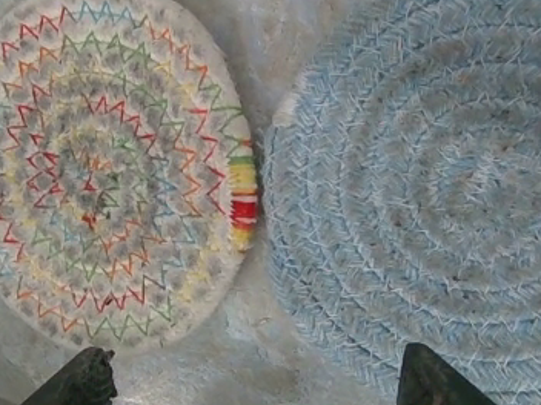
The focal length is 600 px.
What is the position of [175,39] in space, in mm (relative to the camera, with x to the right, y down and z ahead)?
(-24, -42, 150)

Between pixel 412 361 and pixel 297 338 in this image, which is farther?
pixel 297 338

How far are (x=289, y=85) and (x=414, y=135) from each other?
0.034 metres

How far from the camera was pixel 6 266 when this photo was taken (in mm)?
183

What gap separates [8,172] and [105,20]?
0.057 meters

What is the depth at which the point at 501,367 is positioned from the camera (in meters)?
0.140

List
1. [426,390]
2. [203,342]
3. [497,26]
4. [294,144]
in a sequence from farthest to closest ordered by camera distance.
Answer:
1. [203,342]
2. [294,144]
3. [497,26]
4. [426,390]

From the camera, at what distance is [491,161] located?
133mm

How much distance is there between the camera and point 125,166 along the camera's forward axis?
16.4 cm

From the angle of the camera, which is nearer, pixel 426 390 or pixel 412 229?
pixel 426 390

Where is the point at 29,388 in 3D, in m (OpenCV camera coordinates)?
(-0.079, 0.061, 0.198)

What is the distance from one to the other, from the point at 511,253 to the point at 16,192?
13.7cm

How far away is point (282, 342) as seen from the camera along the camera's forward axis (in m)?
0.164

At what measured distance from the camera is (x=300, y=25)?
148 millimetres

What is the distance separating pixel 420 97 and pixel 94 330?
0.365 feet

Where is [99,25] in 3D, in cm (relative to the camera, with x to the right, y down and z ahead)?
(-4.7, -4.8, 15.9)

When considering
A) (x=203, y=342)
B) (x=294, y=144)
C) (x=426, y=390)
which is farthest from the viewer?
(x=203, y=342)

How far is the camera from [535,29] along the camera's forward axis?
12.7 cm

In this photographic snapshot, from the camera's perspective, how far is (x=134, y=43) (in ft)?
0.511

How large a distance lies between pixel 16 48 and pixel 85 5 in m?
0.027

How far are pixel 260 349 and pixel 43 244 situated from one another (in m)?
0.071

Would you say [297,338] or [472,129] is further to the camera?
[297,338]

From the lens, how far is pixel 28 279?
7.14 inches
